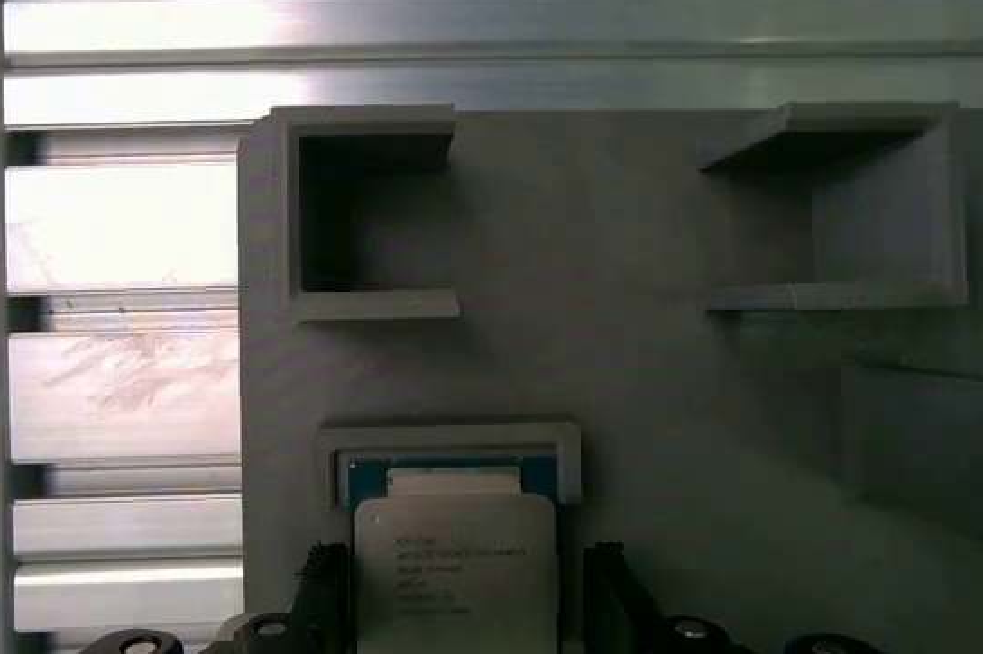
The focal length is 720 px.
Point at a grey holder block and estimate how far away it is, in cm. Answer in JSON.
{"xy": [848, 190], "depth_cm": 15.5}
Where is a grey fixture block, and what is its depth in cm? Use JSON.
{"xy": [920, 429], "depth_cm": 14.7}
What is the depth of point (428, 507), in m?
0.151
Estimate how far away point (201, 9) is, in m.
0.173
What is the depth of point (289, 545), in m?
0.164
